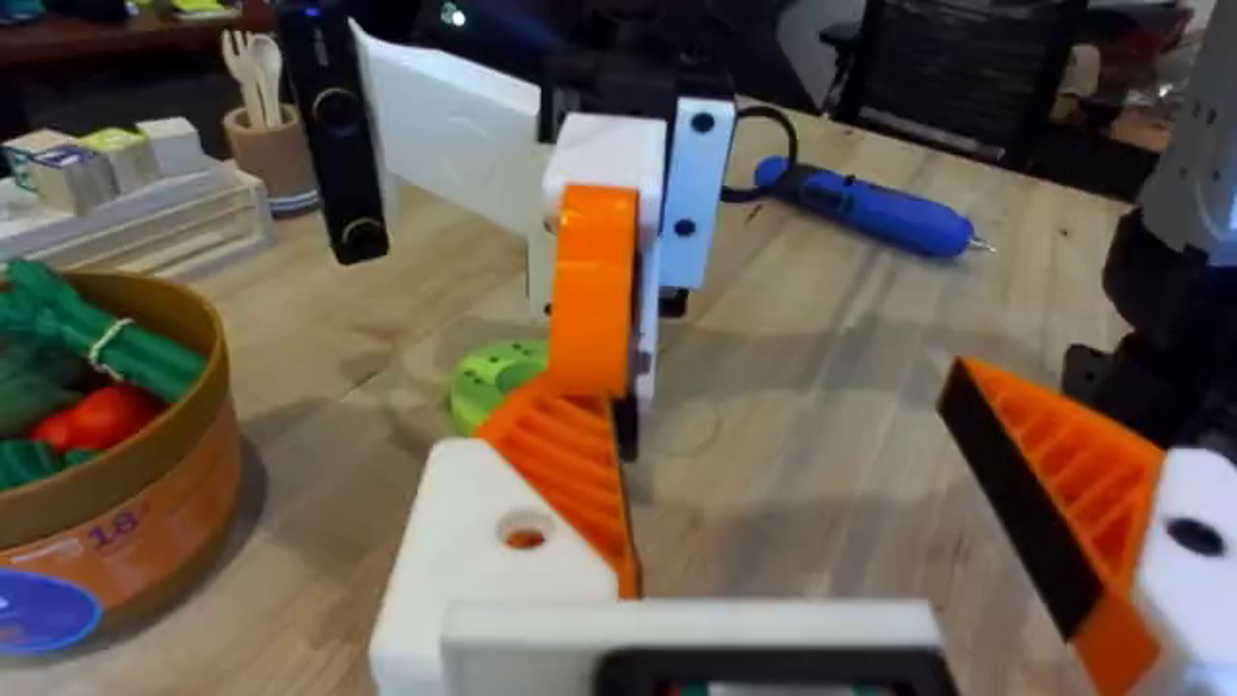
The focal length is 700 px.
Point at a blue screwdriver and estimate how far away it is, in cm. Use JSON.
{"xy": [909, 221], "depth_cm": 62.4}
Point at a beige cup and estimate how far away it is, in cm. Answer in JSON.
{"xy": [267, 147], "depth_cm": 53.2}
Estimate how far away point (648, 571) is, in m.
0.336
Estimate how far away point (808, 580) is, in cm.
34.4
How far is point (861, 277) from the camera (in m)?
0.595
